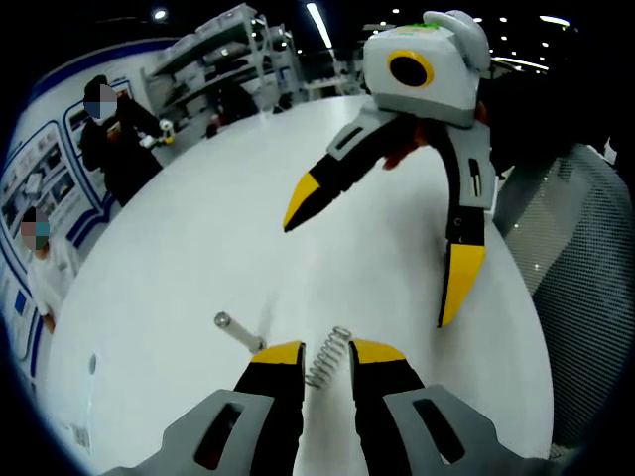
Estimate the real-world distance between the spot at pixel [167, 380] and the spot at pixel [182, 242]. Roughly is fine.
230 mm
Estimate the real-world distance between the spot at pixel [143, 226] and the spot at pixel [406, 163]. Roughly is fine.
636 mm
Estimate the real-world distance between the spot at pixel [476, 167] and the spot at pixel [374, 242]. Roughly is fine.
139 mm
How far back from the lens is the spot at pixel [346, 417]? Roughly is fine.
110 mm
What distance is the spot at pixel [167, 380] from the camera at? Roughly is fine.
138 mm
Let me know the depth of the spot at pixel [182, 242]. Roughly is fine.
300 mm
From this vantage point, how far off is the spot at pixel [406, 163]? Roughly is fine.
343 mm
